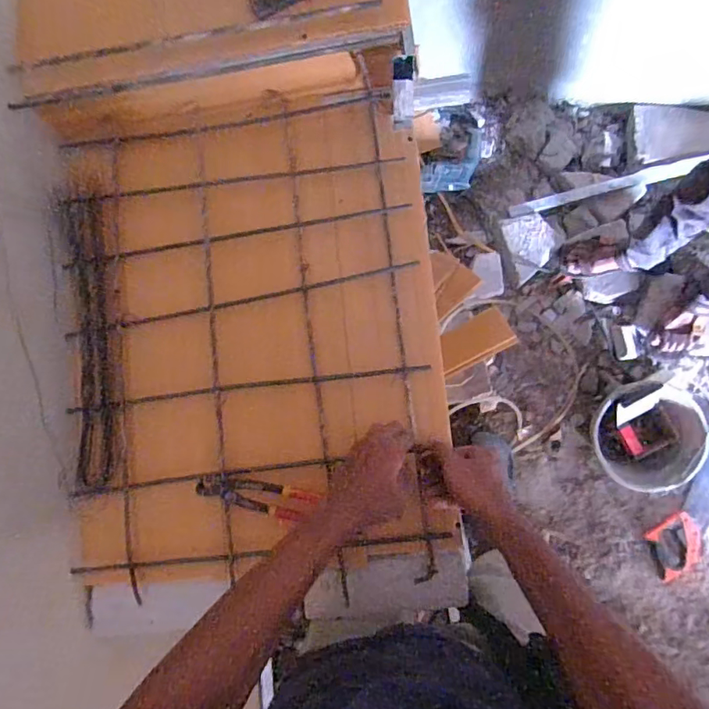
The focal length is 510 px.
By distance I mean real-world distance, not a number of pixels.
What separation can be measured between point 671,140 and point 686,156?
6.2cm

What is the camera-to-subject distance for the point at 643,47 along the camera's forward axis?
135.0 centimetres

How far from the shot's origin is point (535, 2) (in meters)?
1.391

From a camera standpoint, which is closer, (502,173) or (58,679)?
(58,679)

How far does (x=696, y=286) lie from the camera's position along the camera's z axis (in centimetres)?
127.2

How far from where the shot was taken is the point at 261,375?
0.713 metres

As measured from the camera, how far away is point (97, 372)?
28.74 inches

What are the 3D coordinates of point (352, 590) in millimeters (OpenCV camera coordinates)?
(-3, 312, 675)

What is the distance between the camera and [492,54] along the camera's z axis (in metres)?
1.494

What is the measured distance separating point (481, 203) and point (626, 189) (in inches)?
15.66

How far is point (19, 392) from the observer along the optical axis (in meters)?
0.665

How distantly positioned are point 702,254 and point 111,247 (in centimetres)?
145.7

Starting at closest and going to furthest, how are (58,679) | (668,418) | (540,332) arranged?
(58,679) < (668,418) < (540,332)

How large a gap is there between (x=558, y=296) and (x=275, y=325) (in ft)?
3.268

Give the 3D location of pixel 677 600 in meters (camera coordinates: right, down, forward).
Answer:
(0.829, 0.631, 1.312)

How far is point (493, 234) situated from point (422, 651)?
1192 mm

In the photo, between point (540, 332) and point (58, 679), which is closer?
point (58, 679)

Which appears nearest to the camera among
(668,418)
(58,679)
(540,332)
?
(58,679)

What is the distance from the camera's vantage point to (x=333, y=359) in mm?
703

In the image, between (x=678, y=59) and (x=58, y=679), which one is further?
(x=678, y=59)

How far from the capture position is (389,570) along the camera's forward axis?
2.203 ft

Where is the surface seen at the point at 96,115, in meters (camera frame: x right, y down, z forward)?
(-0.370, -0.343, 0.733)

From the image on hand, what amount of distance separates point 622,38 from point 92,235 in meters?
1.423
